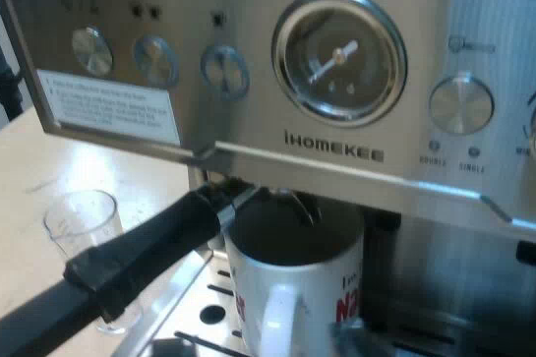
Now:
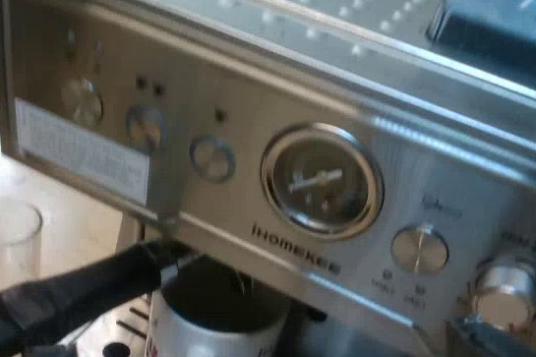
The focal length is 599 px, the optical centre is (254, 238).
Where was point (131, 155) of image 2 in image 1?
[151, 94]
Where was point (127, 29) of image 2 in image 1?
out of view
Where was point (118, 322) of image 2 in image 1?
[209, 286]
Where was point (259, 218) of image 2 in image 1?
[288, 124]
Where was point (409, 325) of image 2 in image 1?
[476, 197]
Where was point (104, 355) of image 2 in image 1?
[202, 320]
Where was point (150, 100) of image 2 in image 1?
[150, 26]
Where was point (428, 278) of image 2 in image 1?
[478, 135]
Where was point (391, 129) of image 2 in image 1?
out of view
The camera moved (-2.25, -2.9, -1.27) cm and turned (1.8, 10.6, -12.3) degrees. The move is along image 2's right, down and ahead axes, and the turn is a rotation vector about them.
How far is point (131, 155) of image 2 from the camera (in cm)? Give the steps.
In image 1: (151, 94)
Lens distortion: small
Corrected for the turn = (151, 94) rotated by (-1.8, -10.6, 12.3) degrees = (67, 76)
Shift in y = 76 - 155 = -79 px
Pixels from centre = 76 - 238 = -162 px
Depth = (focal length · move down - pixels from centre · move ahead) / shift = (599 · (-2.9) - (-162) · (-1.27)) / (-79) = (-1737.1 - 205.74) / (-79) = -1942.84 / (-79) = 24.6 cm
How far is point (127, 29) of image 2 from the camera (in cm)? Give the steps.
In image 1: out of view, so can't triangulate
Depth by eye ≈ 21.7 cm
